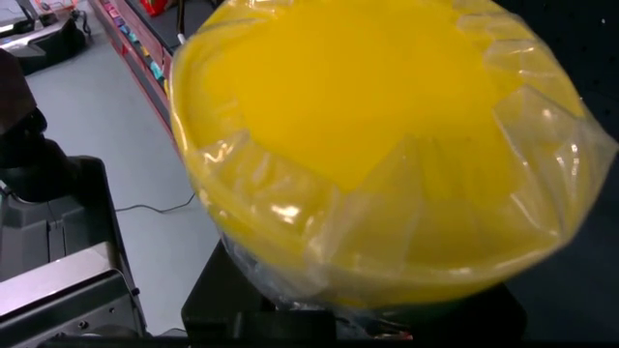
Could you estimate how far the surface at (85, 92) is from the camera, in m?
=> 2.117m
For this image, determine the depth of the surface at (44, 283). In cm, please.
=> 39.6cm
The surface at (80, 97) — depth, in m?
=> 2.085m
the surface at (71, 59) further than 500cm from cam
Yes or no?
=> No
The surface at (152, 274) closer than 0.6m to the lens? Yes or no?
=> No
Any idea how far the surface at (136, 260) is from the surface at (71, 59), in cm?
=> 199.1cm
